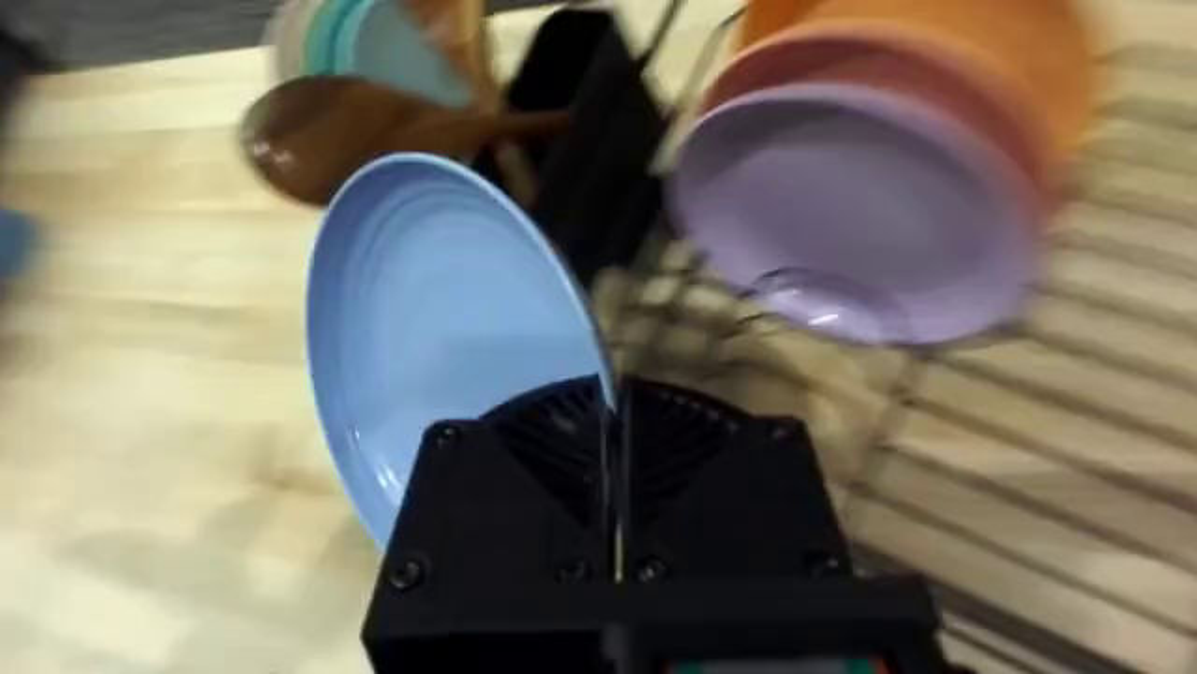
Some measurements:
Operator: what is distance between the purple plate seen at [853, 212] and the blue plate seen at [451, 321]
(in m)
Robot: 0.214
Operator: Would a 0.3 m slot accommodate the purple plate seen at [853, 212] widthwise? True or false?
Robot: true
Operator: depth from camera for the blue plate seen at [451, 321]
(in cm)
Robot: 23.2
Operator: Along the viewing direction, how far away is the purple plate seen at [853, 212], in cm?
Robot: 34.1
